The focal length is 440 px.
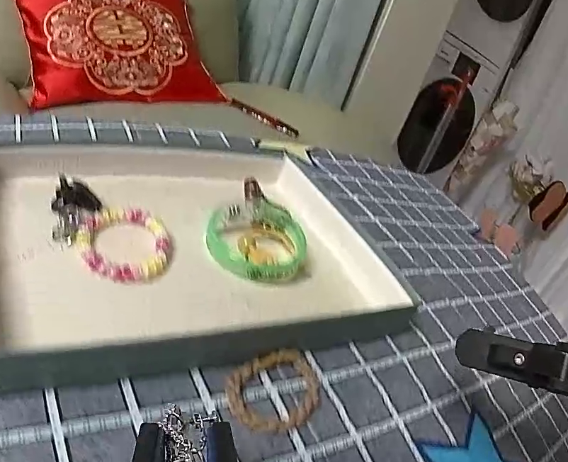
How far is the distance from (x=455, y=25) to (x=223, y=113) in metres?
1.286

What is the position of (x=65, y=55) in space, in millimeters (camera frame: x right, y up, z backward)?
(-396, 365, -732)

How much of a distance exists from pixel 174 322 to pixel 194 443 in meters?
0.133

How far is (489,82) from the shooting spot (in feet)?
6.169

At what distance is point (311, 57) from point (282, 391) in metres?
1.090

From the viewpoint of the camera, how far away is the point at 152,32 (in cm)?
85.8

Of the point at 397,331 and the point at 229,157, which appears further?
the point at 229,157

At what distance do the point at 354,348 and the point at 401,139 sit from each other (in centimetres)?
165.4

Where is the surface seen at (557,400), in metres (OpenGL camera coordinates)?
(0.288, -0.146, -0.357)

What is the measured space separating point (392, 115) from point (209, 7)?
62.6 cm

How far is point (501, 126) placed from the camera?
1972mm

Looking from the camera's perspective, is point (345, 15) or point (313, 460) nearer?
point (313, 460)

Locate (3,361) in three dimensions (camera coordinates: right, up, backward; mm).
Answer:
(-116, -51, -148)

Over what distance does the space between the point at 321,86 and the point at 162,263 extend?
3.316ft

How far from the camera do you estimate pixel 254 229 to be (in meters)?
0.347

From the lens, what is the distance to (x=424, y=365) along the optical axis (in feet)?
1.012

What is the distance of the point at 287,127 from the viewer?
0.871 meters

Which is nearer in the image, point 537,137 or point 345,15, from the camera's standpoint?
point 345,15

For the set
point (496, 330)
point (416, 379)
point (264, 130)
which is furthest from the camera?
point (264, 130)

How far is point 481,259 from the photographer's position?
539mm

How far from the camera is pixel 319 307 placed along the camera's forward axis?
30.7cm

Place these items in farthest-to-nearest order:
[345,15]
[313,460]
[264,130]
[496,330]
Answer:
[345,15]
[264,130]
[496,330]
[313,460]

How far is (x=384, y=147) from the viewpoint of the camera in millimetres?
987
